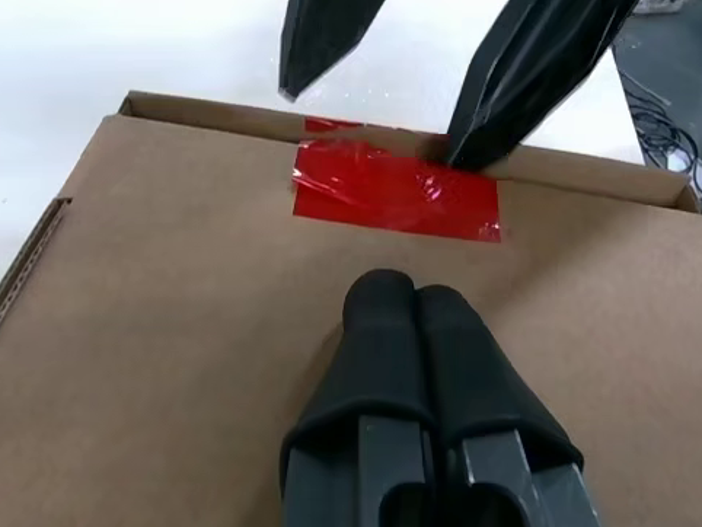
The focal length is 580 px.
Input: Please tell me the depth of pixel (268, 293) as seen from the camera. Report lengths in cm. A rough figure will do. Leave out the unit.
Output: 11
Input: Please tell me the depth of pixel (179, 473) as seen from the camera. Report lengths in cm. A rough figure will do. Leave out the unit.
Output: 9
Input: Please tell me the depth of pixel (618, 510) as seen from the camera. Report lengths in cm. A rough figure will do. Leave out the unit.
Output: 9
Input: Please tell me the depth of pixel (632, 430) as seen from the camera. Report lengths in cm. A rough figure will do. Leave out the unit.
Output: 10
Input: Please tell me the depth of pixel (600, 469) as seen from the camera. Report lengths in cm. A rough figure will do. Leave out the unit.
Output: 9
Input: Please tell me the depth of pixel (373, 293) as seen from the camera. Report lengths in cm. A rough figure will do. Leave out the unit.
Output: 10
